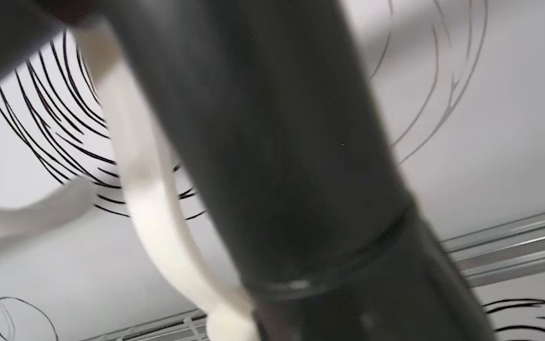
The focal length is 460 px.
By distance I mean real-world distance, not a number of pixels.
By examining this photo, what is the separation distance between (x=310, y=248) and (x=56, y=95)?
44.9 cm

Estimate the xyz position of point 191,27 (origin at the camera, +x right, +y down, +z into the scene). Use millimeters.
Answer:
(-8, -12, 44)

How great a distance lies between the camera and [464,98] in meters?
0.378

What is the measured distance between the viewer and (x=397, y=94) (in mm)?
384

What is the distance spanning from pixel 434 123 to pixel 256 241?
14.19 inches

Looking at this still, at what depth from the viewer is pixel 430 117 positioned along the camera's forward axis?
0.387 metres

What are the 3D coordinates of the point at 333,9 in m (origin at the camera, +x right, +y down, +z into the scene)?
(0.005, -0.014, 0.050)

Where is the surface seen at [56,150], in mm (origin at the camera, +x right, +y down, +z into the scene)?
(-226, -19, 465)

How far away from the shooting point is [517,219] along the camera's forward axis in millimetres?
407

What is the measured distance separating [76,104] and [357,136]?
439mm

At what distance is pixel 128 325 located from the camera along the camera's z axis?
0.560m

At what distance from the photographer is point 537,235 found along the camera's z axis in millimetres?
390

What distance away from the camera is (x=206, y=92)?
1.82 inches

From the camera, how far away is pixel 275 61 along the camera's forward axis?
0.151 feet

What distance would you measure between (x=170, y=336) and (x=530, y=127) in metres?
0.381

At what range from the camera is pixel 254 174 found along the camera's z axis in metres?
0.049

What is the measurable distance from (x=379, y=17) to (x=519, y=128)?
0.421 ft
